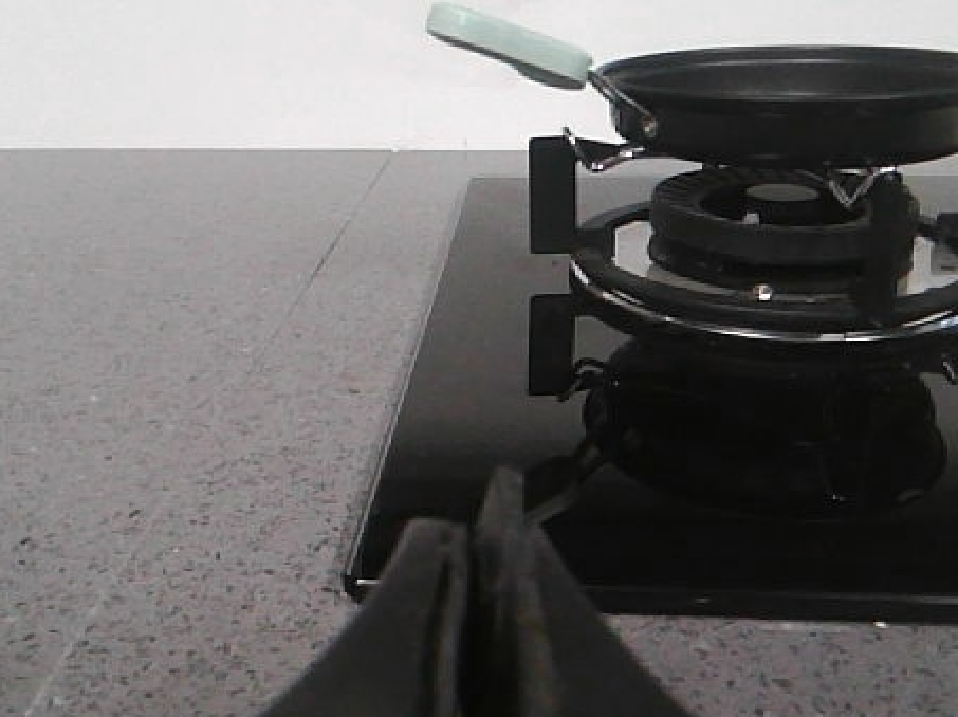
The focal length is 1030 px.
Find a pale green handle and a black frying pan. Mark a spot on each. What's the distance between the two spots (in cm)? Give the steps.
Pale green handle: at (538, 56), depth ≈ 37.7 cm
Black frying pan: at (734, 104), depth ≈ 36.8 cm
Difference in the image plane ≈ 7.2 cm
Depth difference = 37.7 - 36.8 = 0.9 cm
Straight-line distance = √(difference in the image plane² + depth difference²) = √(7.2² + 0.9²) = 7.3 cm
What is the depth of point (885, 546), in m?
0.266
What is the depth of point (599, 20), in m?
0.686
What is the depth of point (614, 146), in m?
0.435
